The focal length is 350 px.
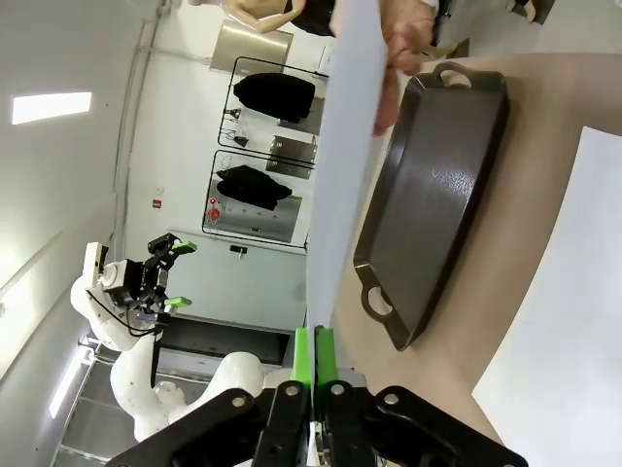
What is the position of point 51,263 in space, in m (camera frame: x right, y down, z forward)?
(-2.224, 0.171, 2.394)

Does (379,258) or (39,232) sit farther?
(39,232)

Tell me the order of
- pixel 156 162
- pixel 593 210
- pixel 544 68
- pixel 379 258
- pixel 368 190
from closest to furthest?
pixel 593 210 < pixel 544 68 < pixel 379 258 < pixel 368 190 < pixel 156 162

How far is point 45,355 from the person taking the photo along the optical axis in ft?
7.806

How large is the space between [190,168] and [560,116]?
4.141 m

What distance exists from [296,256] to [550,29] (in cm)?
383.2

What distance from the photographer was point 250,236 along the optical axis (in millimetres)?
4452

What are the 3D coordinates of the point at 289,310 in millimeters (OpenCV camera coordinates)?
(-332, 951, 4864)

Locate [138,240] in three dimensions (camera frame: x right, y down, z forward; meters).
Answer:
(-2.316, -0.030, 4.277)

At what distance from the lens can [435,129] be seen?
510 millimetres

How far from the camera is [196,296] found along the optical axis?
183.41 inches

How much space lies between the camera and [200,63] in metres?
3.450

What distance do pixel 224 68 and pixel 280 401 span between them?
4035mm

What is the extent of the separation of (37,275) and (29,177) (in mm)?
800

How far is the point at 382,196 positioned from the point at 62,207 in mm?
2996

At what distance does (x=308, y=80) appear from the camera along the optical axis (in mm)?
3612

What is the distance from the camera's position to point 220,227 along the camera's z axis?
4355mm

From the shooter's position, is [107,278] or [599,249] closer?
[599,249]

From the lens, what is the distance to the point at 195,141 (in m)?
3.831

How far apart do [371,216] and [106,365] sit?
383.0 cm

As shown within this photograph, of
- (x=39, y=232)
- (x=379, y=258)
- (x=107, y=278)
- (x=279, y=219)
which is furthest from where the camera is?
(x=279, y=219)

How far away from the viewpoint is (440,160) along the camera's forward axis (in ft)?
1.602

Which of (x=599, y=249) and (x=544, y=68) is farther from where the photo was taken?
(x=544, y=68)
